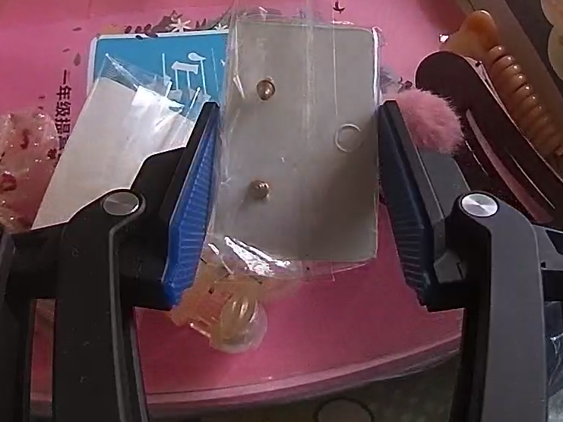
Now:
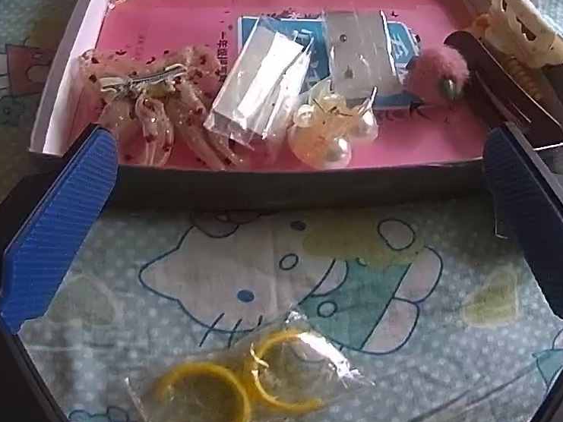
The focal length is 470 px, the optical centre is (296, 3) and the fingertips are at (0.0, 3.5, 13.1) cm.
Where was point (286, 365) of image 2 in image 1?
out of view
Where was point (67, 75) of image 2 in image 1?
out of view
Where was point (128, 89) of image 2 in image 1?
out of view
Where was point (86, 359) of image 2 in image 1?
out of view
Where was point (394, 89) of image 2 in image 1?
[339, 161]
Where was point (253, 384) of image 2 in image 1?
out of view
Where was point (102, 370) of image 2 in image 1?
out of view
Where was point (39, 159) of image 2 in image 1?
out of view
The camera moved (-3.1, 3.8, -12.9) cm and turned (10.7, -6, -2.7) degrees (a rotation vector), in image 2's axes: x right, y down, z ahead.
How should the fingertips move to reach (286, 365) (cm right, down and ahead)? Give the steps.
Same point in image 1: out of view, so can't triangulate
Depth ≈ 14.5 cm
Right of the camera ≈ -0.4 cm
Down from the camera ≈ 14.3 cm
Offset = (right, down, depth) - fingertips = (-0.4, 14.3, 14.5) - (0.0, 3.5, 13.1) = (-0.4, 10.8, 1.4) cm
Would closing now pinch that exact spot? no
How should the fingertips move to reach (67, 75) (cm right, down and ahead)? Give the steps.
Same point in image 1: out of view, so can't triangulate
Depth ≈ 22.8 cm
Right of the camera ≈ -12.3 cm
Down from the camera ≈ 3.8 cm
Offset = (right, down, depth) - fingertips = (-12.3, 3.8, 22.8) - (0.0, 3.5, 13.1) = (-12.3, 0.3, 9.7) cm
Would closing now pinch that exact spot? no
